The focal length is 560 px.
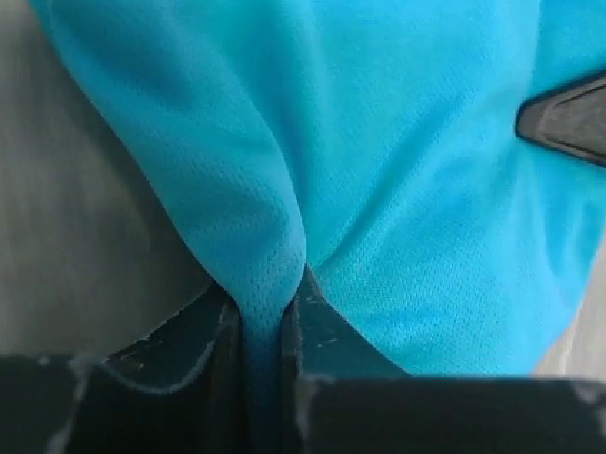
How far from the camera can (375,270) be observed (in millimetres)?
172

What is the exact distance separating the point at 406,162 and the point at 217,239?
0.08m

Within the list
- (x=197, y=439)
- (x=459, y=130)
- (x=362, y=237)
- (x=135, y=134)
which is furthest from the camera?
(x=459, y=130)

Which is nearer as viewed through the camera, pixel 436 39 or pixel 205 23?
pixel 205 23

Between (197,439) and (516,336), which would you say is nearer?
(197,439)

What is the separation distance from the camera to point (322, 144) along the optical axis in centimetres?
15.0

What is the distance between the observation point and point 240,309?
107 mm

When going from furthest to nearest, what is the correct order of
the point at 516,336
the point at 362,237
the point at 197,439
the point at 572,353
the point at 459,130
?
the point at 572,353 > the point at 516,336 > the point at 459,130 > the point at 362,237 > the point at 197,439

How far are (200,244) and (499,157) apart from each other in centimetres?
13.4

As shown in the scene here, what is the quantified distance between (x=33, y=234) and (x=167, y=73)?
4.5 centimetres

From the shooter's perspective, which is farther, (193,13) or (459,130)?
(459,130)

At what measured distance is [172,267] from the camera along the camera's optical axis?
141 millimetres

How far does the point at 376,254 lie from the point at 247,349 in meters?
0.07

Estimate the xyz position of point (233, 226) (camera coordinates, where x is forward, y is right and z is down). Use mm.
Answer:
(120, -15, 0)

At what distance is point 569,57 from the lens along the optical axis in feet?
0.70

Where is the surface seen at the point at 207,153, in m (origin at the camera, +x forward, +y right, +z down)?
(0.119, -0.020, -0.016)

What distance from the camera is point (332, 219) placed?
159mm

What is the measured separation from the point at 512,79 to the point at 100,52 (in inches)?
5.90

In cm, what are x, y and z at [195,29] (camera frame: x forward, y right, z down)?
(12.4, -2.4, -4.5)

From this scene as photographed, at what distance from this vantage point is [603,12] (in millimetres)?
213

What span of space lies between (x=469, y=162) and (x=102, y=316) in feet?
0.43

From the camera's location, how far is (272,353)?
109mm

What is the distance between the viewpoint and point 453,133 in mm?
186
